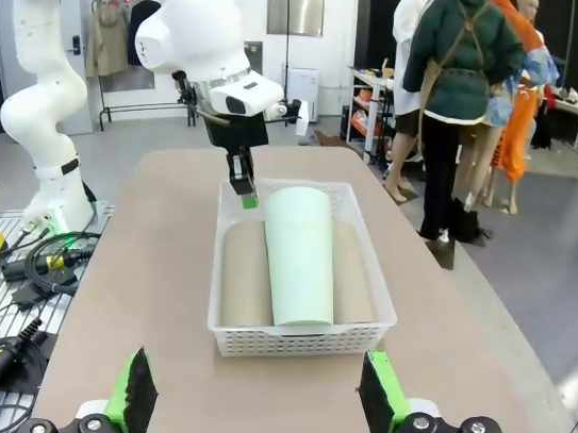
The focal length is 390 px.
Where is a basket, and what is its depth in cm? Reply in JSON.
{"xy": [340, 338], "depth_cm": 42.9}
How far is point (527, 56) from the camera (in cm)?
145.3
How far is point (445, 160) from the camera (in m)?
1.80
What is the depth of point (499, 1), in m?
1.43
